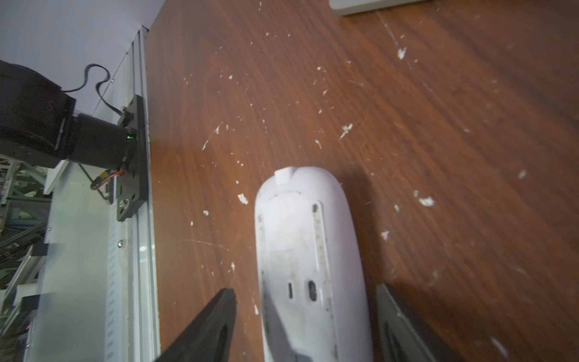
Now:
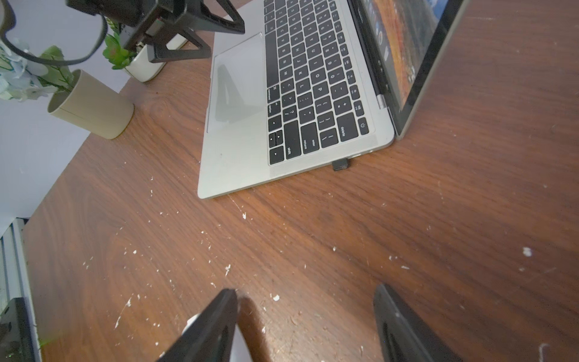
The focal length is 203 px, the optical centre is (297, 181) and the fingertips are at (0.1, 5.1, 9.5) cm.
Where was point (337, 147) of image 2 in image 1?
out of view
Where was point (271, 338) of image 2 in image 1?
[395, 254]
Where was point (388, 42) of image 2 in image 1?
out of view
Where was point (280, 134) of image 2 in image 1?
out of view
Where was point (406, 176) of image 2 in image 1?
out of view
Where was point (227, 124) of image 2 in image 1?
out of view
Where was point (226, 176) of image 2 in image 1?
out of view
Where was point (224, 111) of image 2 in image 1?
out of view
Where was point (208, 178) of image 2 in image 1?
out of view
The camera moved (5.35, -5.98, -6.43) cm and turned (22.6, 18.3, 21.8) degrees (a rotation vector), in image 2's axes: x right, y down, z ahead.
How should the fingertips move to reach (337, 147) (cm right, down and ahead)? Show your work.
Same point in image 1: out of view, so can't triangulate
Depth by eye ≈ 18.6 cm
Right of the camera = (x − centre x) × depth / focal length = (337 − 297) × 18.6 / 203 = 3.7 cm
Down from the camera = (y − centre y) × depth / focal length = (147 − 181) × 18.6 / 203 = -3.1 cm
Offset = (right, down, depth) − fingertips = (3.7, -3.1, 18.6) − (0.1, 5.1, 9.5) = (3.6, -8.2, 9.1) cm
Between the fingers? no
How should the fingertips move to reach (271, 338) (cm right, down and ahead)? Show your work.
Same point in image 1: (395, 254)
Lens distortion: small
With the camera's turn undone = (395, 254) rotated by (-22.6, -18.3, -21.8) degrees = (372, 309)
Parallax in x = 372 − 271 = 101 px
Pixels from centre = 372 − 297 = 75 px
Depth = (focal length × move right − pixels from centre × move ahead) / parallax = (203 × 5.35 − 75 × (-6.43)) / 101 = (1086.05 − (-482.25)) / 101 = 1568.3 / 101 = 15.5 cm
Right of the camera ≈ -2.0 cm
Down from the camera ≈ 11.2 cm
Offset = (right, down, depth) − fingertips = (-2.0, 11.2, 15.5) − (0.1, 5.1, 9.5) = (-2.1, 6.1, 6.0) cm
Between the fingers? no
